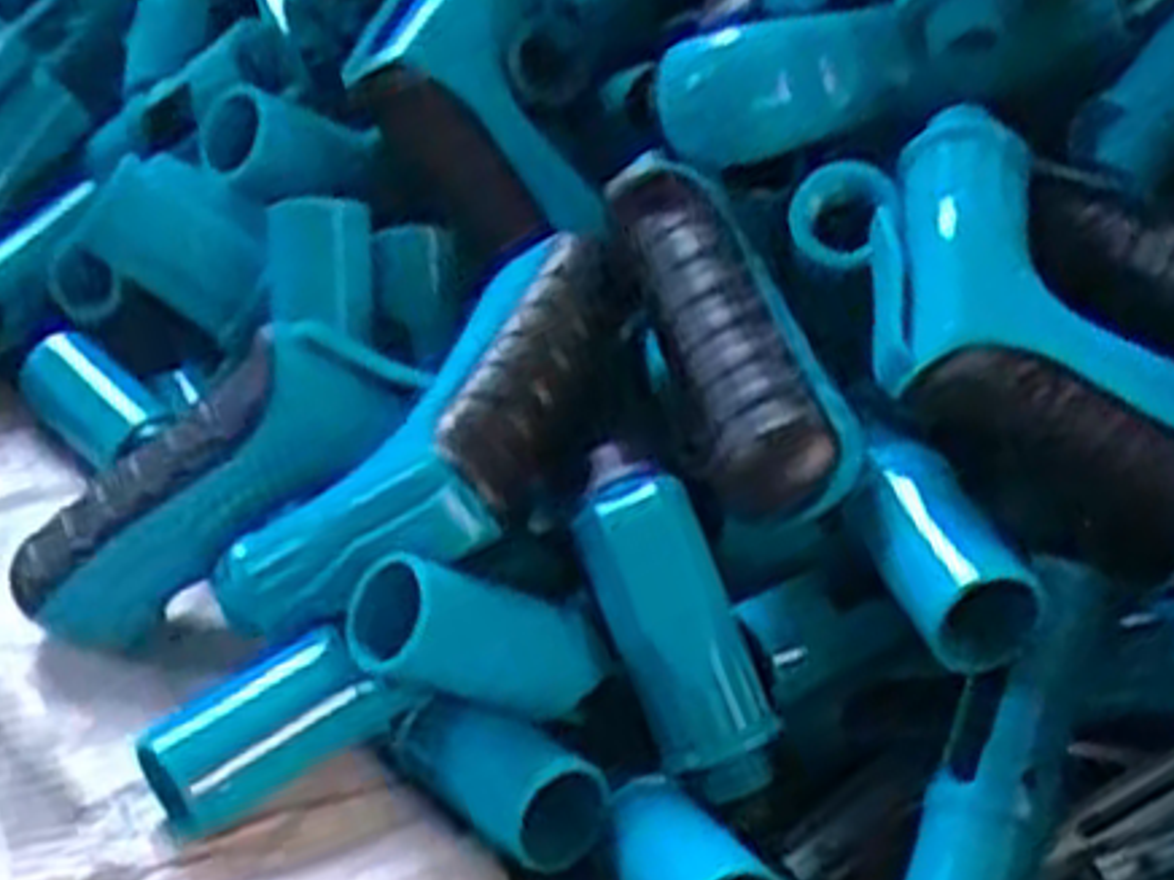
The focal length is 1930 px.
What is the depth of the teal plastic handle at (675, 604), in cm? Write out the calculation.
Opposite edges: (601, 449), (744, 799)
Physical size ≈ 9.7 cm
Size in the image = √((744 − 601)² + (799 − 449)²) = 378 px
Distance = focal length × physical size ÷ size in the image = 1930 × 9.7 ÷ 378 = 49.5 cm
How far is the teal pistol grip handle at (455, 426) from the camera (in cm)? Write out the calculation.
Opposite edges: (602, 253), (233, 630)
Physical size ≈ 14.0 cm
Size in the image = √((602 − 233)² + (630 − 253)²) = 528 px
Distance = focal length × physical size ÷ size in the image = 1930 × 14.0 ÷ 528 = 51.2 cm
